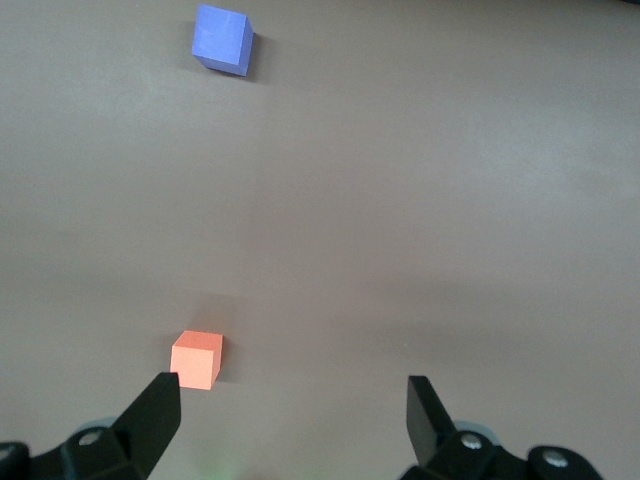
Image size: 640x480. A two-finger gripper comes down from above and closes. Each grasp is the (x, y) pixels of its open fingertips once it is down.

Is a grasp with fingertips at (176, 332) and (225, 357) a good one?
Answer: Yes

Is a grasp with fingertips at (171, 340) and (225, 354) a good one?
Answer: Yes

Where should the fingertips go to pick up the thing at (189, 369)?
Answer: [[170, 346], [225, 364]]

